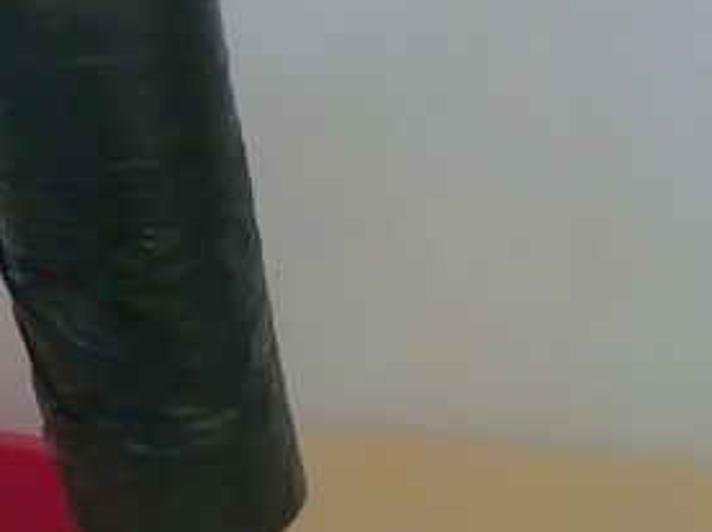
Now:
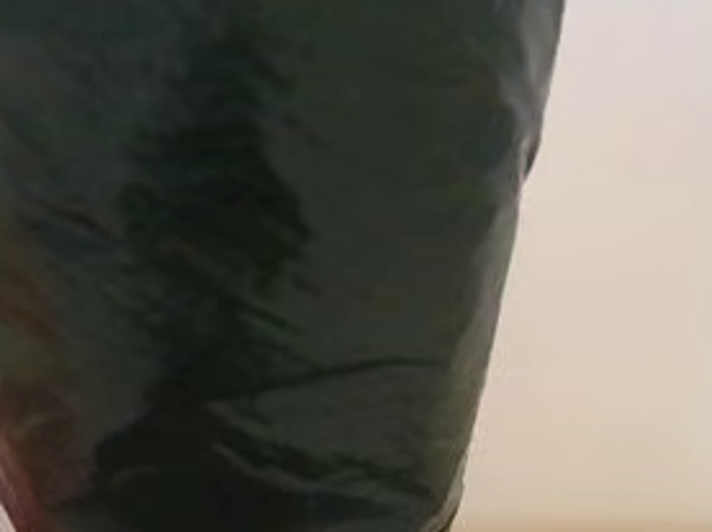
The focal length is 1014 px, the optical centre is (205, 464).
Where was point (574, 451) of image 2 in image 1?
out of view
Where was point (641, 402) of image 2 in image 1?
out of view
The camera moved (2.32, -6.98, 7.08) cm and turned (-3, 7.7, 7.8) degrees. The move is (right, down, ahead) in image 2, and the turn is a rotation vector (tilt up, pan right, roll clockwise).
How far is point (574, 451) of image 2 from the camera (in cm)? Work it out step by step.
Match in image 1: out of view, so can't triangulate
Depth ≈ 32.7 cm
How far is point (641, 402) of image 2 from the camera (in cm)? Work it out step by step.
Match in image 1: out of view, so can't triangulate
Depth ≈ 31.6 cm
